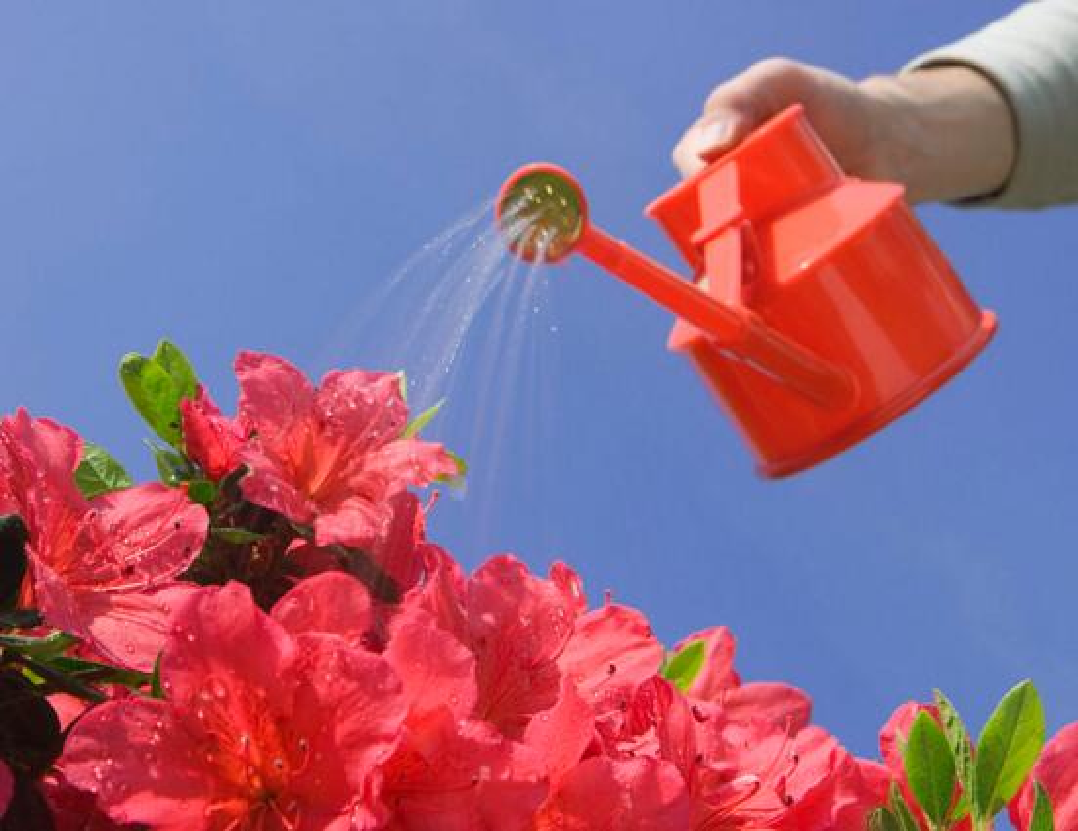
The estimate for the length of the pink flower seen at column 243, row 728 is 8.4 cm.
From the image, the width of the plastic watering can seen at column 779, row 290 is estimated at 12.8 cm.
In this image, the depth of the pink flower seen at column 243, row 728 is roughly 54.0 cm.
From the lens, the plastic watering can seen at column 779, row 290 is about 103.3 cm away.
